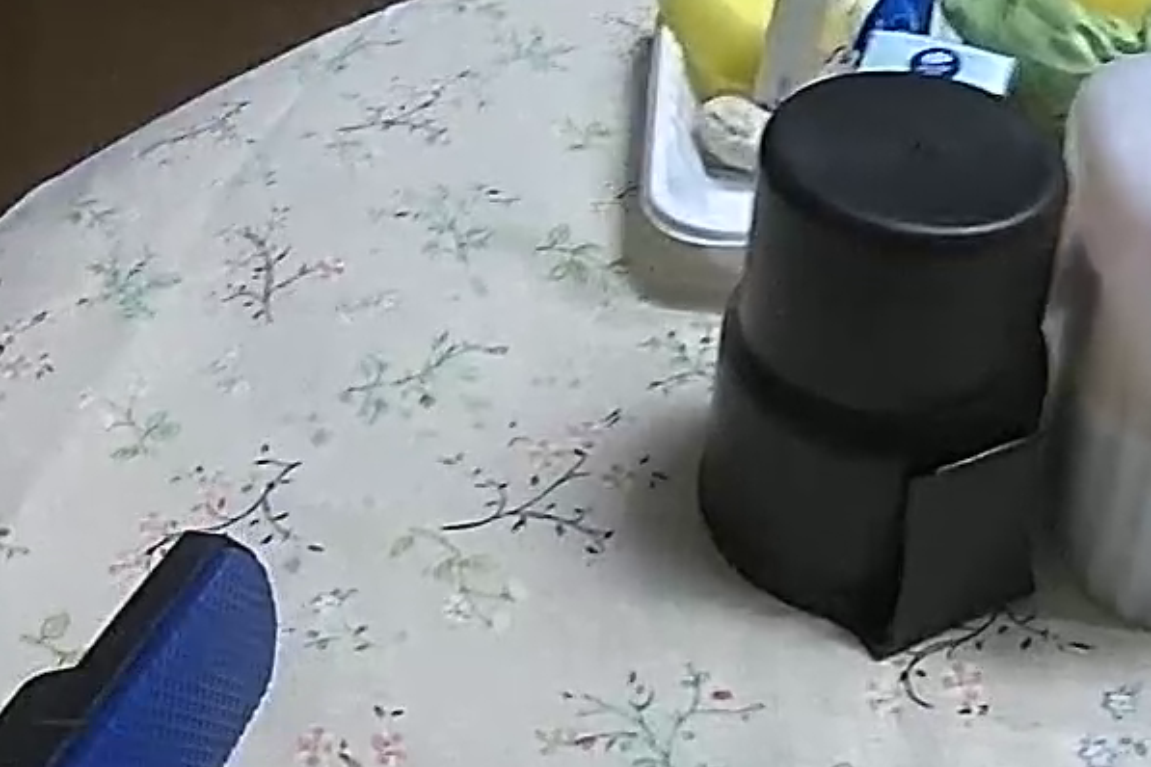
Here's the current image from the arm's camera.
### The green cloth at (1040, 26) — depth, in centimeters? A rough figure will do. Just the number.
42

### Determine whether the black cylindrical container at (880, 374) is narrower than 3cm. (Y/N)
N.

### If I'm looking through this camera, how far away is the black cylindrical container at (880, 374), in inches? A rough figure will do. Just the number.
10

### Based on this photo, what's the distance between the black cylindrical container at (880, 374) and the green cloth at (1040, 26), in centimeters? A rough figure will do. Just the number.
22

